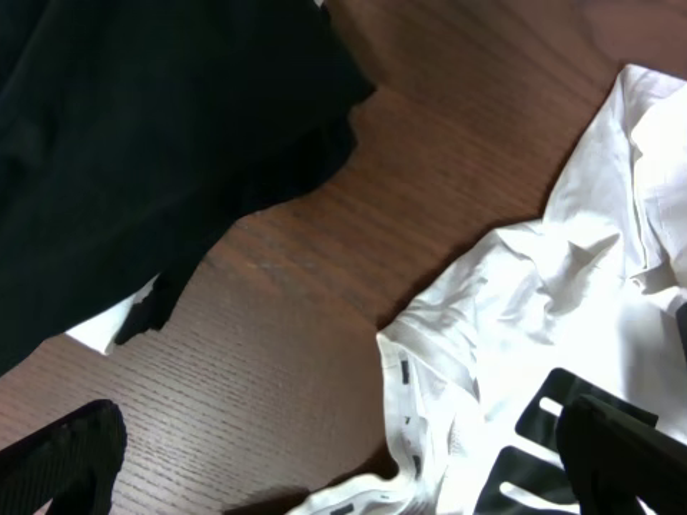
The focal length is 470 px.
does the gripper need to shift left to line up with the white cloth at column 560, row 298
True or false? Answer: False.
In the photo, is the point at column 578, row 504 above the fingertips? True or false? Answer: False.
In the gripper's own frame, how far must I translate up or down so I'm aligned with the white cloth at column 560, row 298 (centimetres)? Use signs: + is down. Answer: 7.7
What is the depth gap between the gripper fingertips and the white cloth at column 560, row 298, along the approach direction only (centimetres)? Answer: 17.8
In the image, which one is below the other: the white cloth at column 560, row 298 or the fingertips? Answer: The fingertips.
